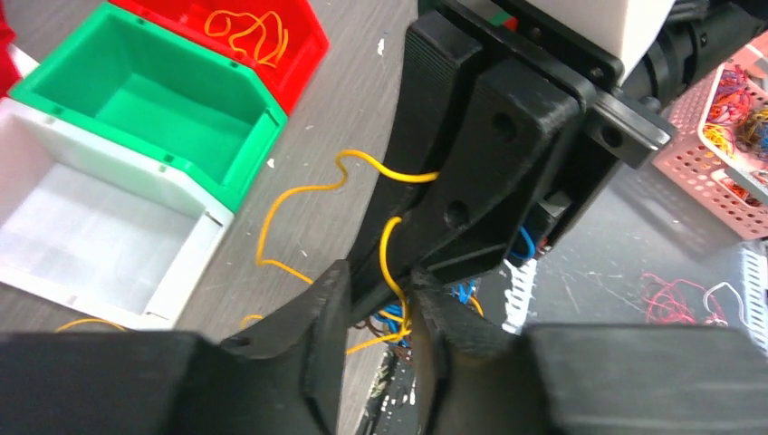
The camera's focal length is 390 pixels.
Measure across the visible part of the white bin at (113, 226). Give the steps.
Physical size: about 12.3 cm
Edge pixels: (56, 302), (122, 146)
Size in pixels = sqrt((122 - 56)^2 + (302 - 146)^2) = 169 px
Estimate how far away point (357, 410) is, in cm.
36.1
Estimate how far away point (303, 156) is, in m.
0.437
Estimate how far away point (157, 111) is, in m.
0.404
